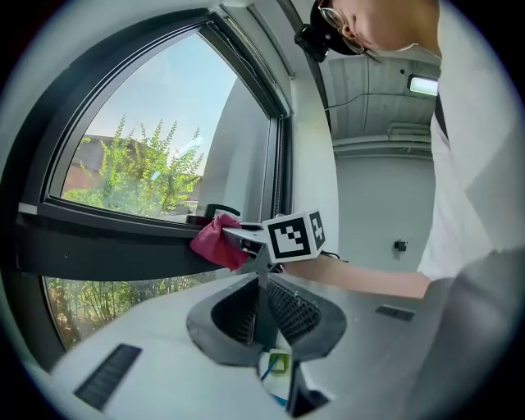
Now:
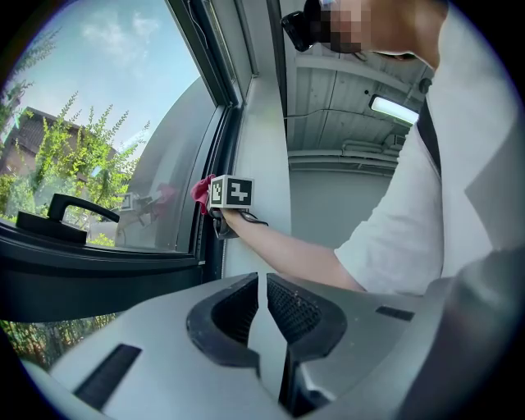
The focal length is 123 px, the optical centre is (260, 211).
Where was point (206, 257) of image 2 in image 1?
hidden
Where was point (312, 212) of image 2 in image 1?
[361, 201]
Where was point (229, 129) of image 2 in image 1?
[285, 139]
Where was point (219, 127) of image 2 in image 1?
[278, 139]
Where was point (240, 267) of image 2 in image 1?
hidden
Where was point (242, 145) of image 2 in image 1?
[297, 152]
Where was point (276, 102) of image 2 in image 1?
[317, 104]
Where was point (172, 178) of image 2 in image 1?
[248, 182]
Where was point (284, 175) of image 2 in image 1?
[332, 176]
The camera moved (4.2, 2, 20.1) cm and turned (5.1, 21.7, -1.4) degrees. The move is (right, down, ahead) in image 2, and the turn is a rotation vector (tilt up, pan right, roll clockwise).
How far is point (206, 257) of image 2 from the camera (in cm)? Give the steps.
Match in image 1: hidden, so can't triangulate
Estimated depth ≈ 35.9 cm
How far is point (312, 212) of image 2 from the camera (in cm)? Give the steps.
Match in image 1: (361, 201)
Lens distortion: too large to triangulate
Estimated depth ≈ 200.7 cm
